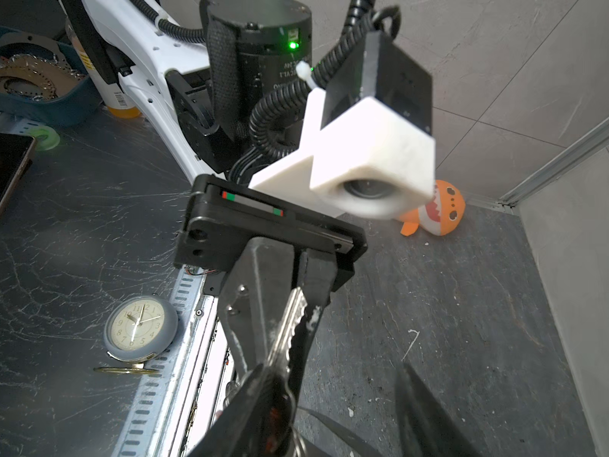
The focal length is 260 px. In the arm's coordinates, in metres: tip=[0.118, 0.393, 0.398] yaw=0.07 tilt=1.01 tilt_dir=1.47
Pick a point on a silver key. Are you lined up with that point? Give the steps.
Silver key: pixel (292, 320)
Going straight down, the gripper lands at: (266, 384)
Offset right in the image ≈ -0.014 m (measured parallel to the ground, though from here the point appears right of the landing spot)
Offset up in the image ≈ 0.019 m
Image right, in the arm's axes = (cos(yaw), sin(yaw)) = (cos(0.07), sin(0.07)) = (0.998, 0.070)
Image up, in the arm's axes = (-sin(yaw), cos(yaw)) = (-0.070, 0.998)
Move = offset right * image right + offset up * image up = -0.014 * (0.998, 0.070) + 0.019 * (-0.070, 0.998) = (-0.015, 0.018) m
New position = tip + move = (0.118, 0.393) + (-0.015, 0.018) = (0.103, 0.411) m
Distance to move = sqrt((-0.015)^2 + 0.018^2) = 0.023 m
Lined up (within 0.02 m)? 0.023 >= 0.02, so no
